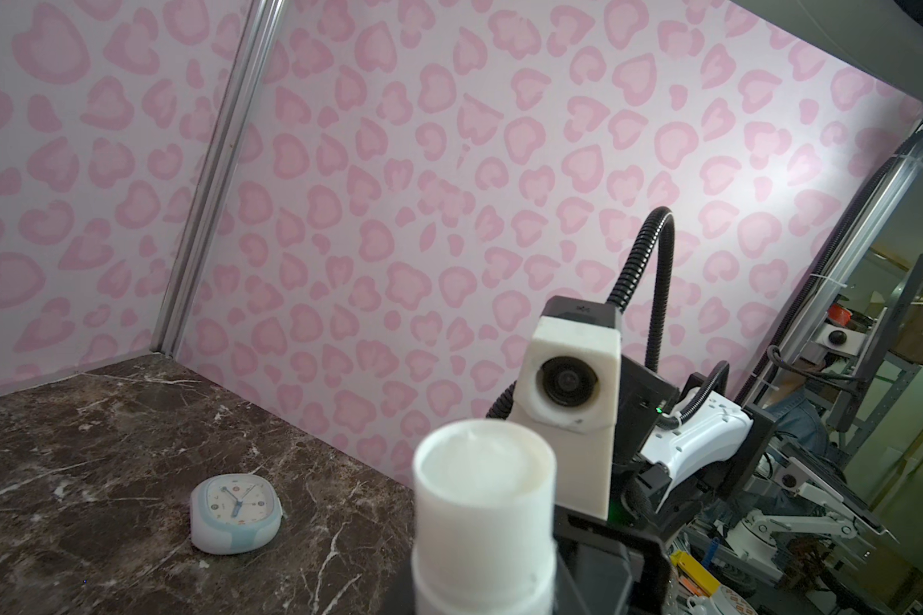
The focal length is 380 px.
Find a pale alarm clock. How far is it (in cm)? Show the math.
Pixel: (234, 502)
Edge pixels: (235, 473), (237, 552)
Apparent size = √((237 − 235)² + (552 − 473)²) = 79 px
Physical size ≈ 9.8 cm
Distance = focal length × physical size ÷ apparent size = 380 × 9.8 ÷ 79 = 47.1 cm
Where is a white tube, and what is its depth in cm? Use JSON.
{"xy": [484, 464], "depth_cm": 6.1}
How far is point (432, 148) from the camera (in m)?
0.672
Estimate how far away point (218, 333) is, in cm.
75.4
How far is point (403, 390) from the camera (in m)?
0.758
